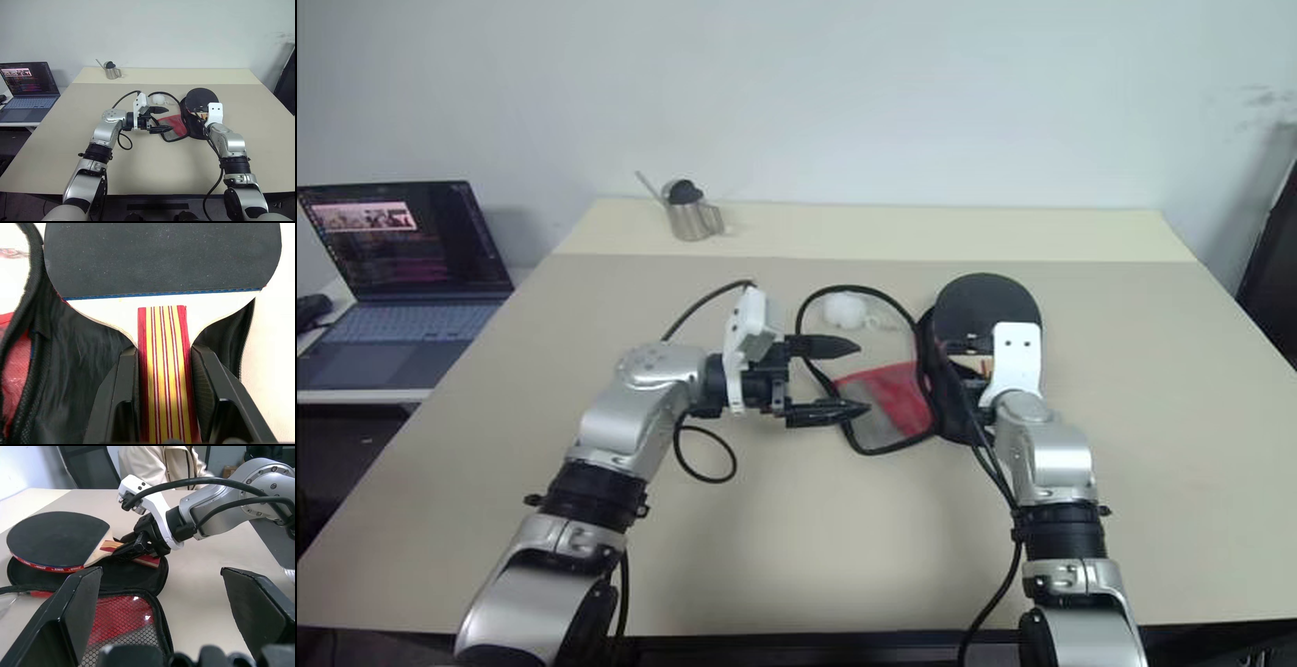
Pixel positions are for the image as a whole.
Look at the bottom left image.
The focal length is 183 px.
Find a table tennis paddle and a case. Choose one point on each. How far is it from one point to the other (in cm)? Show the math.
Table tennis paddle: pixel (59, 540), depth ~ 30.3 cm
Case: pixel (129, 580), depth ~ 28.9 cm
Offset across the image ~ 13.5 cm
Depth offset = 30.3 - 28.9 = 1.4 cm
Total distance = sqrt(offset across the image**2 + depth offset**2) = sqrt(13.5**2 + 1.4**2) = 13.6 cm
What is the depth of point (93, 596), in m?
0.088
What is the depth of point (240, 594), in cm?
8.3
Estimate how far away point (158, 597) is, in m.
0.262
